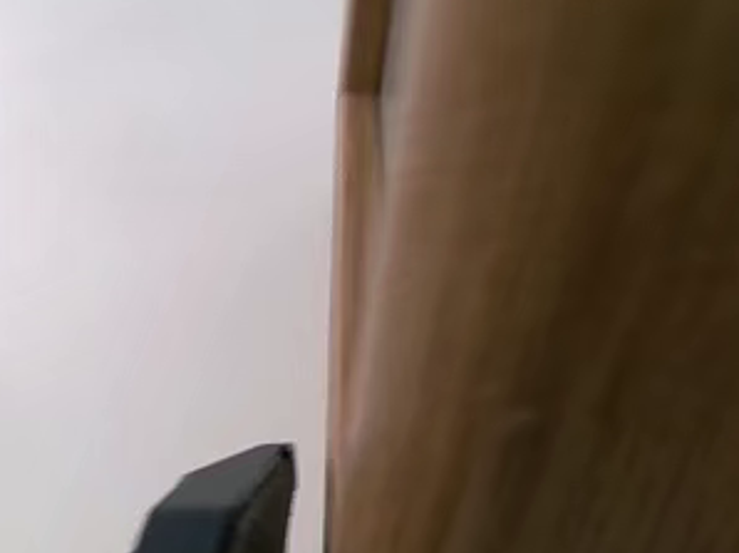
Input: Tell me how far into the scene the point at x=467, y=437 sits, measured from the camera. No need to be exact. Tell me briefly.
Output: Roughly 6 cm.
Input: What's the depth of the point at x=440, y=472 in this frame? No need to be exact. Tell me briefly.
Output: Depth: 6 cm.
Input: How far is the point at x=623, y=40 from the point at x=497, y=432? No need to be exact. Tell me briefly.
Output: 2 cm
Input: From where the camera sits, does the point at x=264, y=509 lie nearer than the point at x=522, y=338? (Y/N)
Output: N
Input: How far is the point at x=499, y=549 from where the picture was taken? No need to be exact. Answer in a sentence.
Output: The point at x=499, y=549 sits about 6 cm away.
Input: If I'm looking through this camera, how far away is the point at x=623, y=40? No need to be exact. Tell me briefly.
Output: Roughly 5 cm from the viewpoint.
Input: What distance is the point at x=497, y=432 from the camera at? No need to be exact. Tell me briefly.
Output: Somewhere near 6 cm.
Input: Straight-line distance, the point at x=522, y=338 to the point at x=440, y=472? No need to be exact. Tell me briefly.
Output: Straight line: 1 cm.
